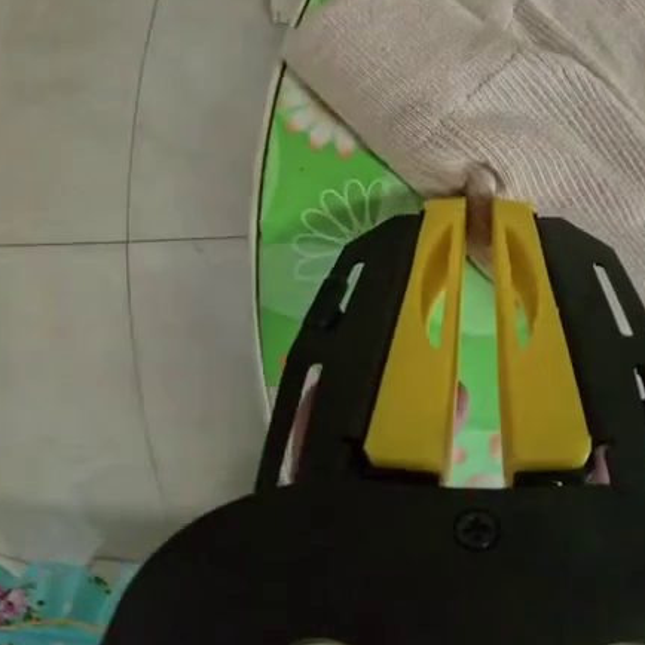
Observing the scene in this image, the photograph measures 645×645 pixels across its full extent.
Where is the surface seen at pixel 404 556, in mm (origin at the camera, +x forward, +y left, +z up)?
(53, -9, -32)

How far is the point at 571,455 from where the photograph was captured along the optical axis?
0.060 m

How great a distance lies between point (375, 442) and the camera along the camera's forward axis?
0.238 ft

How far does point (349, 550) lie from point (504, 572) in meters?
0.020

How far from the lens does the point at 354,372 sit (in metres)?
0.082

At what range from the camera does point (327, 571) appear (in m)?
0.054

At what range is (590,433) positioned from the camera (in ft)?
0.202

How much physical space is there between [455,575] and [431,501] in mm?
11

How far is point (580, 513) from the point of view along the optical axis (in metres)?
0.048

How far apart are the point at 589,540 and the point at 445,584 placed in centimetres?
2.0

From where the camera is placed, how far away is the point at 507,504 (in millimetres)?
53

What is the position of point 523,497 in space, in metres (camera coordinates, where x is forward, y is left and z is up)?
(0.053, -0.026, -0.026)

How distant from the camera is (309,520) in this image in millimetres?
60

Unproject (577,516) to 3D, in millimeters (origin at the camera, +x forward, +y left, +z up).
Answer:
(48, -31, -29)

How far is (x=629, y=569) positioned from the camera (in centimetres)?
4.1
